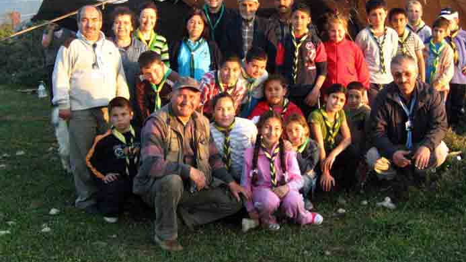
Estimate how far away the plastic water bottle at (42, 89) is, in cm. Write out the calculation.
Edge pixels: (40, 81), (46, 97)
Real size ≈ 35.6 cm
Size in the image = √((46 − 40)² + (97 − 81)²) = 17 px
Focal length ≈ 560 px
Depth = focal length × real size / size in the image = 560 × 35.6 / 17 = 1172.7 cm
